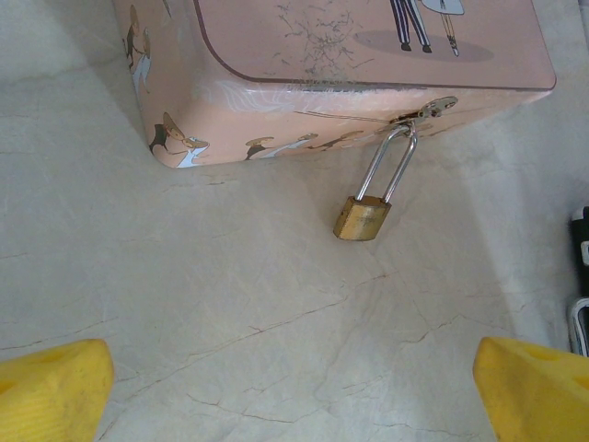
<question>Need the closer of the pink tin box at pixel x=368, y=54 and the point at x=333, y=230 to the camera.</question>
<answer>The pink tin box at pixel x=368, y=54</answer>
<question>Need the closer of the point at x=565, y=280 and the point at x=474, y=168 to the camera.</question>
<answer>The point at x=474, y=168</answer>
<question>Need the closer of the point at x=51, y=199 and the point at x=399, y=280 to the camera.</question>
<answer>The point at x=51, y=199</answer>
